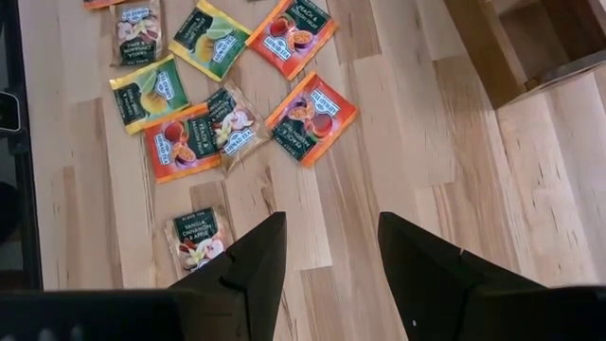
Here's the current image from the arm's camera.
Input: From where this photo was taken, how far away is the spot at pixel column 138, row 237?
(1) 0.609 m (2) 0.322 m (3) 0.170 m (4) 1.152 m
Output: 2
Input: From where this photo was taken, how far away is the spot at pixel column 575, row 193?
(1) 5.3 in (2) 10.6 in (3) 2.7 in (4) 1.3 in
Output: 2
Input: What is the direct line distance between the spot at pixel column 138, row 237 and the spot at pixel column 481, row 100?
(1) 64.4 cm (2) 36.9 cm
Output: 2
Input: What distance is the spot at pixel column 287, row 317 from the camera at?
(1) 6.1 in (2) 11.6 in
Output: 2
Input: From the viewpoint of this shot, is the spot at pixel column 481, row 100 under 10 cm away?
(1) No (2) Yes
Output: 1
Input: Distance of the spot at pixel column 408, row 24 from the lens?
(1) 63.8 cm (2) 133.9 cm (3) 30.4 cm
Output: 3
